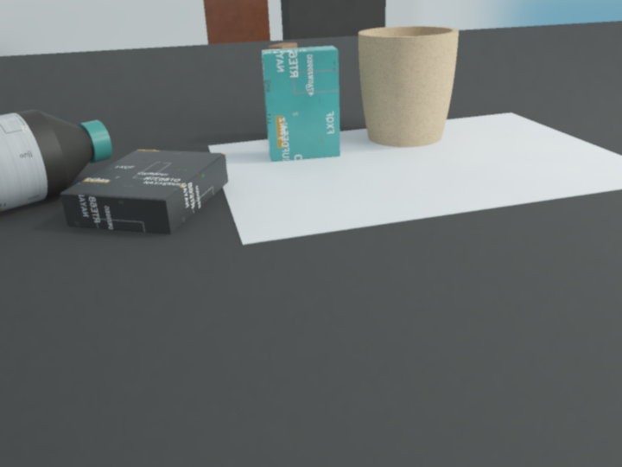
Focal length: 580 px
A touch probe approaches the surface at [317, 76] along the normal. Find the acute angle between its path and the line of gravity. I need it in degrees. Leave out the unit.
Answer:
90
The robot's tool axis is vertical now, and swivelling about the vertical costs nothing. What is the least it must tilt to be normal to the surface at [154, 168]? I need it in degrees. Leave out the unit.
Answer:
0
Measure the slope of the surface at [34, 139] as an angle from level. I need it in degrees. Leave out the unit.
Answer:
56
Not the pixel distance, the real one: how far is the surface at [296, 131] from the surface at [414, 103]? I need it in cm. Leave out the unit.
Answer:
9.9
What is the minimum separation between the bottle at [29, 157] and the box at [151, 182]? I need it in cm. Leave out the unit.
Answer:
1.4
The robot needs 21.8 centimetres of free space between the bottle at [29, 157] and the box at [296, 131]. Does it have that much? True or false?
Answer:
False.
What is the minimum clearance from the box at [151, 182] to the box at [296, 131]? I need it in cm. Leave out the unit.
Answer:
5.3
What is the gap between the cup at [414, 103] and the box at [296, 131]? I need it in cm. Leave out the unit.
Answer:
2.9
